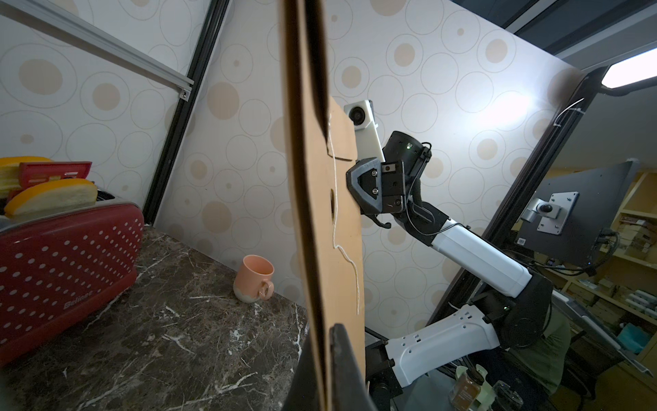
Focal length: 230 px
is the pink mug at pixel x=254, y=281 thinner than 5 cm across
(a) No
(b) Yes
a
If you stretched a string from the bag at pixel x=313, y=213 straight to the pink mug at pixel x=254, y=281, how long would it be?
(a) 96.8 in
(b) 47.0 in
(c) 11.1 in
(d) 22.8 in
d
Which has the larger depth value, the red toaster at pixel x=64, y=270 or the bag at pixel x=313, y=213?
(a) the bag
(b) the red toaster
b
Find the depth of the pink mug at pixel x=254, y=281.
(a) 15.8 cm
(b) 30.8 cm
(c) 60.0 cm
c
